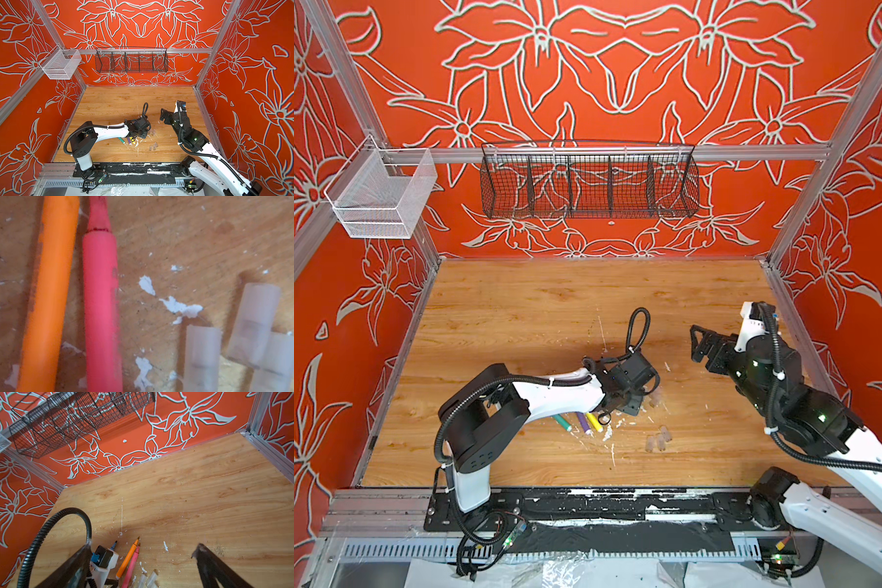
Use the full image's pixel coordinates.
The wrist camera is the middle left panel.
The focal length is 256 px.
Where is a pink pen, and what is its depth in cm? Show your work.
Location: (103, 351)
Edges: (84, 328), (119, 326)
Size in the image = sqrt((119 - 84)**2 + (328 - 326)**2) = 35 px
Actual size ~ 1.5 cm
Depth = focal length * actual size / size in the image = 256 * 1.5 / 35 = 11.0 cm
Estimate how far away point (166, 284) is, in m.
0.123
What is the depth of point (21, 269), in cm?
11.7
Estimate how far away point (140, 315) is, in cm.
12.2
